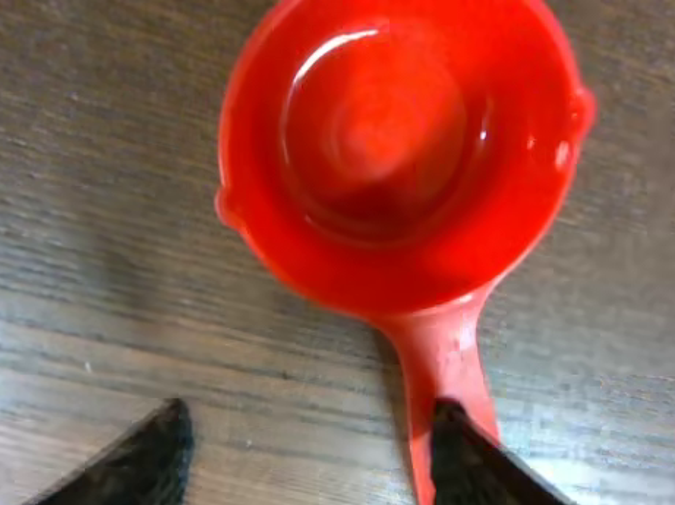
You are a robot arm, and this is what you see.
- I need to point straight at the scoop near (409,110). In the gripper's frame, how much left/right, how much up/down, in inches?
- Shift 0.8 in to the right and 2.2 in up.
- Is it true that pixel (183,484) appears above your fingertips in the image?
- No.
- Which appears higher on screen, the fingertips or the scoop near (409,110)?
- In the photo, the scoop near (409,110) appears higher than the fingertips.
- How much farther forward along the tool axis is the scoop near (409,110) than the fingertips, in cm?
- Around 3.6 cm to go.
